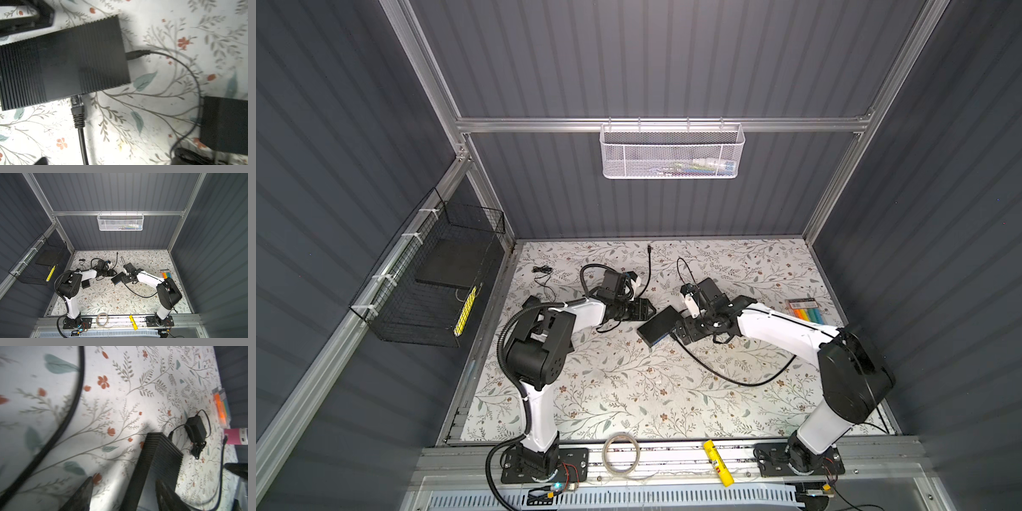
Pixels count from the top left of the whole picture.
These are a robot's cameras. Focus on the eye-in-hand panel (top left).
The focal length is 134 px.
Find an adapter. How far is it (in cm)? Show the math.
Pixel: (227, 124)
Opposite edges: (223, 151), (230, 98)
Size in the image = sqrt((230 - 223)**2 + (151 - 98)**2) = 53 px
Physical size ~ 4.8 cm
Depth = focal length * physical size / size in the image = 134 * 4.8 / 53 = 12.1 cm
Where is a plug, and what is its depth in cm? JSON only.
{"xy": [77, 106], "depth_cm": 15.4}
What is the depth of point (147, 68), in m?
0.156
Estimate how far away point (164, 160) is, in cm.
15.4
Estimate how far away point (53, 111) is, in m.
0.166
